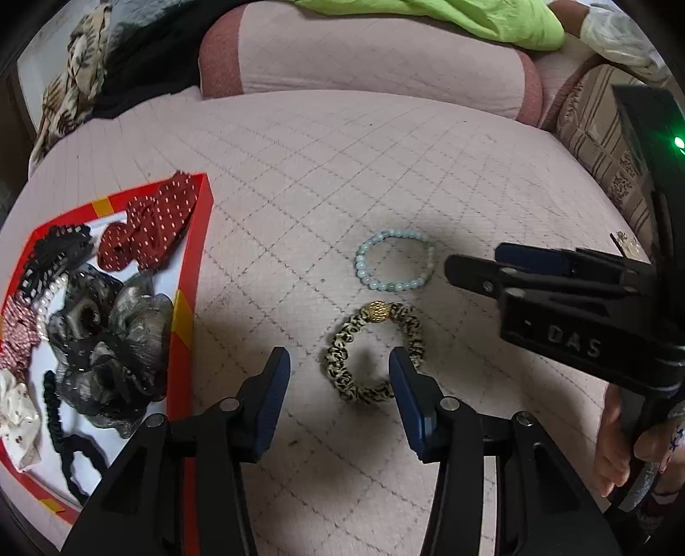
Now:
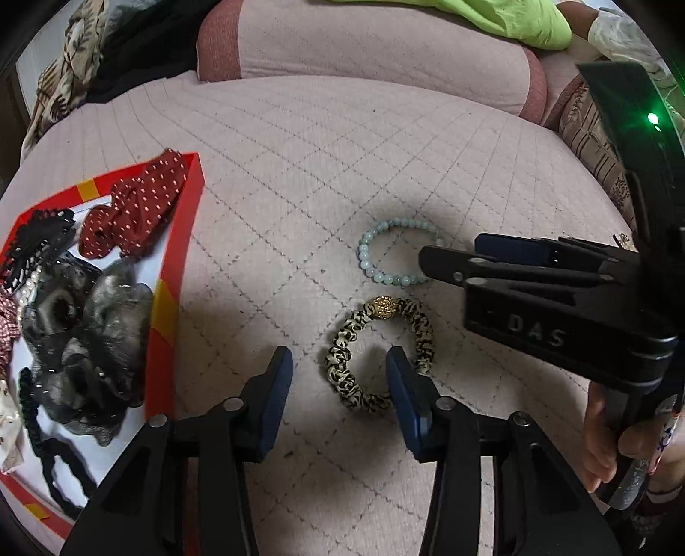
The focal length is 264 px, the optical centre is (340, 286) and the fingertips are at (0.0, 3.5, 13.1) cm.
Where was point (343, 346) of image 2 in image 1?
[341, 346]
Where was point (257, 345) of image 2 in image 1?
[264, 347]
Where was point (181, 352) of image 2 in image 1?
[197, 354]
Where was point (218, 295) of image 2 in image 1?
[230, 303]
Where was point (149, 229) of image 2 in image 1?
[166, 246]
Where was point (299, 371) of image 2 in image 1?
[303, 369]
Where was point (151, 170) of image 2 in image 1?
[164, 190]
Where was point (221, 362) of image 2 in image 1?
[233, 362]
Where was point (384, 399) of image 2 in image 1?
[377, 392]
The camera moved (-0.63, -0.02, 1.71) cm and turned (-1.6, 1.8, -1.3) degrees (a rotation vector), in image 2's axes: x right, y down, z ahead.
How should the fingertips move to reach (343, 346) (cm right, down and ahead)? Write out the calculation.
Match in image 1: (341, 346)
Lens distortion: small
Corrected for the turn = (341, 346) rotated by (1.6, -1.8, 1.3) degrees = (331, 338)
Shift in x = 331 − 343 = -12 px
Pixels from centre = 331 − 340 = -9 px
Depth = (focal length × move right − pixels from centre × move ahead) ÷ shift = (264 × (-0.63) − (-9) × 1.71) ÷ (-12) = (-166.32 − (-15.39)) ÷ (-12) = -150.93 ÷ (-12) = 12.6 cm
Right of the camera = (x − centre x) × depth ÷ focal length = (343 − 340) × 12.6 ÷ 264 = 0.1 cm
Down from the camera = (y − centre y) × depth ÷ focal length = (346 − 286) × 12.6 ÷ 264 = 2.9 cm
Offset = (right, down, depth) − fingertips = (0.1, 2.9, 12.6) − (0.0, 3.5, 13.1) = (0.1, -0.6, -0.5) cm
Between the fingers? yes
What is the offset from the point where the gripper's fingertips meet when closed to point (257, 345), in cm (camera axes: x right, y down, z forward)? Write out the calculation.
Match in image 1: (264, 347)
Lens distortion: small
Corrected for the turn = (264, 347) rotated by (1.6, -1.8, 1.3) degrees = (254, 338)
Shift in y = 338 − 345 = -7 px, too small to triangulate
Depth by eye ≈ 12.8 cm
Right of the camera ≈ -4.2 cm
Down from the camera ≈ 3.0 cm
Offset = (right, down, depth) − fingertips = (-4.2, 3.0, 12.8) − (0.0, 3.5, 13.1) = (-4.2, -0.5, -0.3) cm
Between the fingers? maybe
